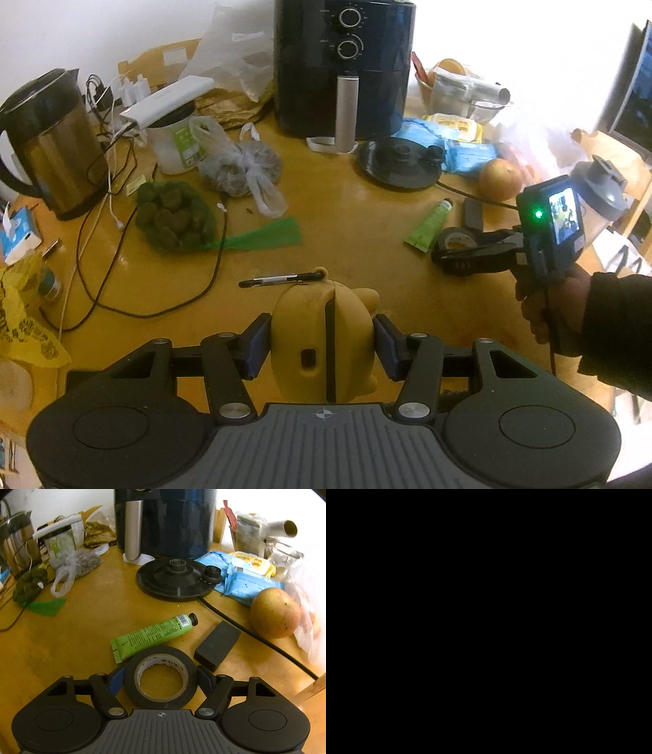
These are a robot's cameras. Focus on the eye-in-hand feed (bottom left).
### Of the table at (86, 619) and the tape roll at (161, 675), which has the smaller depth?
It looks like the tape roll is nearer.

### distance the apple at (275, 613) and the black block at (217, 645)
I'd say 3.5 inches.

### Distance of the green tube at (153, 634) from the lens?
Estimated at 6.8 inches.

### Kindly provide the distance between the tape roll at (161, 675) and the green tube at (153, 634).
approx 1.8 inches

